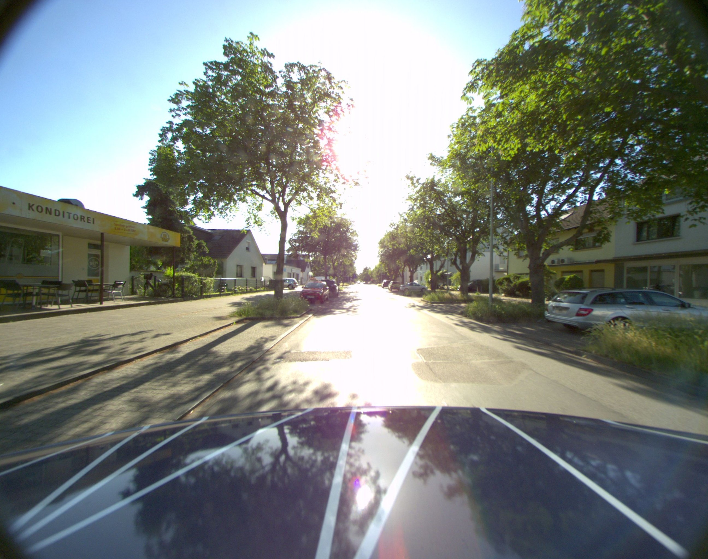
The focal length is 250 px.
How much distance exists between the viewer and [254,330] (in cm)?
807

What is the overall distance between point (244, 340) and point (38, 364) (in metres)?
3.50

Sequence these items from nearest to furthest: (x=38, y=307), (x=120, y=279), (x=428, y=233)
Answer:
(x=38, y=307)
(x=120, y=279)
(x=428, y=233)

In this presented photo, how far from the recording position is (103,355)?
4.89 m

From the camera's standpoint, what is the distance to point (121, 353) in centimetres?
508

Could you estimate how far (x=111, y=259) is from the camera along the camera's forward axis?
11990mm

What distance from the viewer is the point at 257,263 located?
95.3ft

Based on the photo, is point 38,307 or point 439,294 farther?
point 439,294

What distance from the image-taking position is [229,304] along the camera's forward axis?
1393 centimetres

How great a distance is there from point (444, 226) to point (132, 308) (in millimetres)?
18109

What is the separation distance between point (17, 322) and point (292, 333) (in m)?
7.10

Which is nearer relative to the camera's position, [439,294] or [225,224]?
[225,224]

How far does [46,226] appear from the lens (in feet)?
24.5

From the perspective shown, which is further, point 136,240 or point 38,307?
point 136,240

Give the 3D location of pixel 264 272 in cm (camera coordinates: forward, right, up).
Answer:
(3479, -1271, 137)

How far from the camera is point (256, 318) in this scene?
9.49 metres

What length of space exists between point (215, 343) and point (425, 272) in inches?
1854

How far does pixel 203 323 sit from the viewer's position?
8.24 metres

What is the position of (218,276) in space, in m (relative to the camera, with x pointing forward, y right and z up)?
(21.67, -11.96, 0.47)

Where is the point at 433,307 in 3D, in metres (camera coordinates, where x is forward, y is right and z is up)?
(15.68, 4.94, -1.59)

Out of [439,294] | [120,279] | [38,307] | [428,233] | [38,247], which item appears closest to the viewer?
[38,307]

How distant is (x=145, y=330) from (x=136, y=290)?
8753 millimetres

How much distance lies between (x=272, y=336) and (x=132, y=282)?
1088 cm
